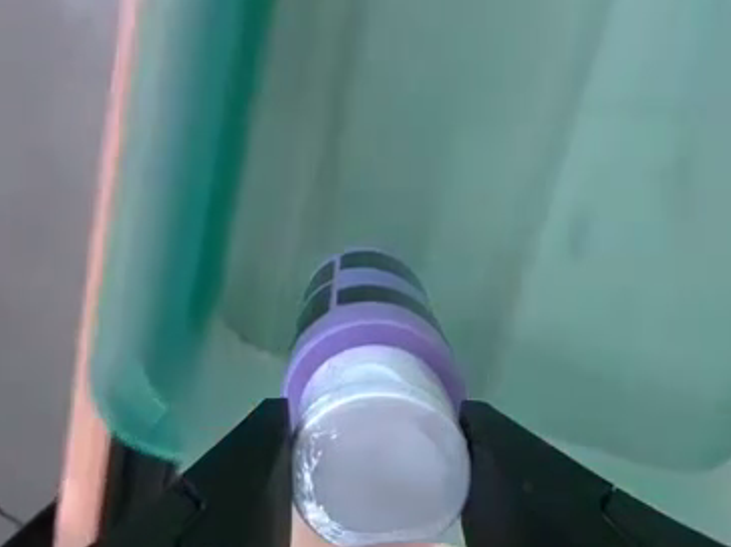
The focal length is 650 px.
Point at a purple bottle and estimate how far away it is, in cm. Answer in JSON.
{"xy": [373, 389], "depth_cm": 9.0}
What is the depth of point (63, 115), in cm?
110.2
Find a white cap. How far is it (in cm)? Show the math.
Position in the image: (381, 449)
Edges: (381, 346), (381, 541)
Size in the image = 541 - 346 = 195 px
Physical size ≈ 2.9 cm
Depth = focal length × physical size / size in the image = 650 × 2.9 / 195 = 9.7 cm
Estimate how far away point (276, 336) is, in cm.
21.3
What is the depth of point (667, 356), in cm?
18.9
